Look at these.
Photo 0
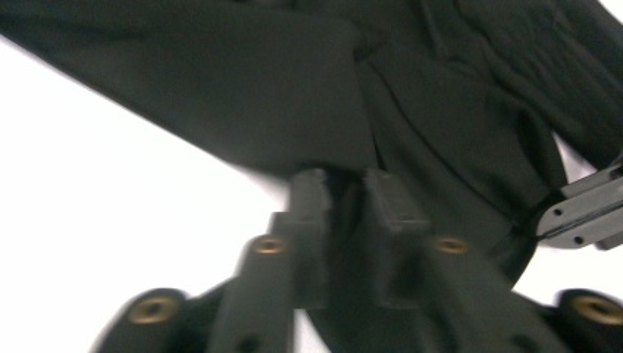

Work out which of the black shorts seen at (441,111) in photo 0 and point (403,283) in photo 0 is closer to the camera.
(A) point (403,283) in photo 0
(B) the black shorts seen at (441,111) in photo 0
(A) point (403,283) in photo 0
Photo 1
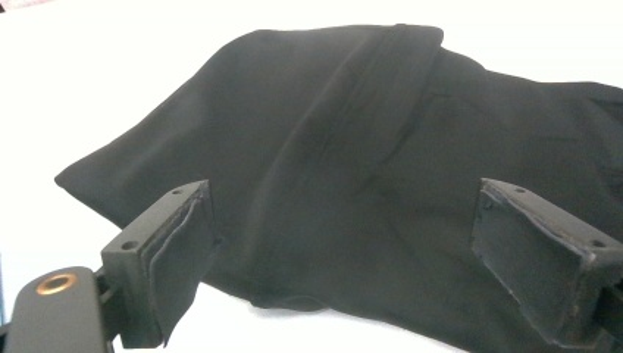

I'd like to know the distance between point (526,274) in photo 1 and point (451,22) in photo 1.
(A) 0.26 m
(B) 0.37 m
(A) 0.26 m
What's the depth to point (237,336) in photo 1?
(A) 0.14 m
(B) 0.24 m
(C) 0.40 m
(A) 0.14 m
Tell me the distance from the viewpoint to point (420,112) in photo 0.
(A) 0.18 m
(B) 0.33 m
(A) 0.18 m
